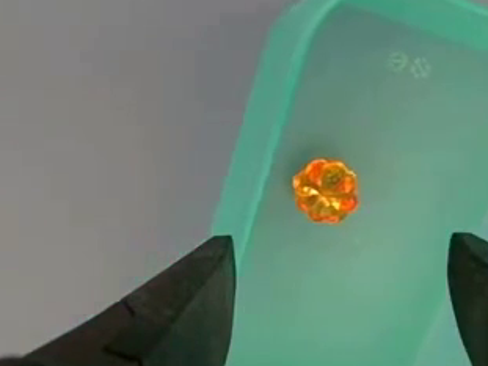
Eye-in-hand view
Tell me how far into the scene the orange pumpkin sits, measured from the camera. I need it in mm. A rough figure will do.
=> 177
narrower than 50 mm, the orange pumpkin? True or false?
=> True.
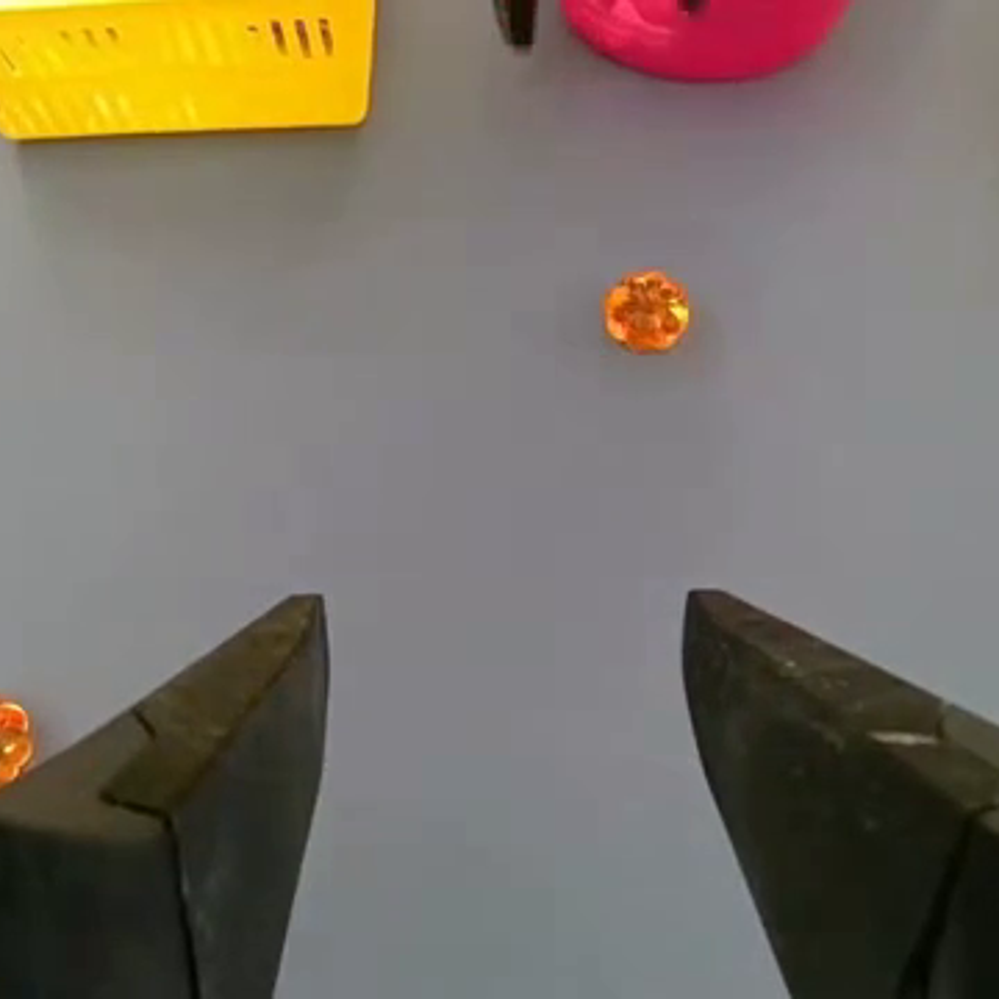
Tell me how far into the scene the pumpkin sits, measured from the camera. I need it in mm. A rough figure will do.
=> 249
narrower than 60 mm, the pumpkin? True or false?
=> True.
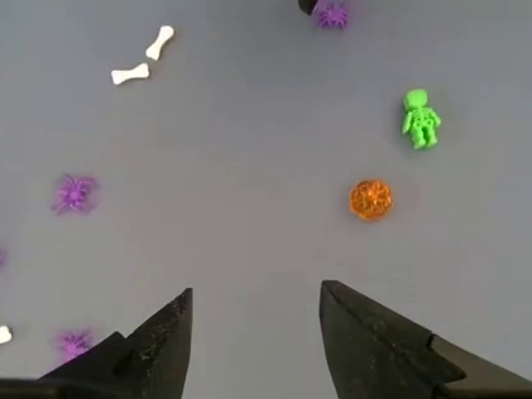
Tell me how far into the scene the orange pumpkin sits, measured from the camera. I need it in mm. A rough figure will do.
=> 231
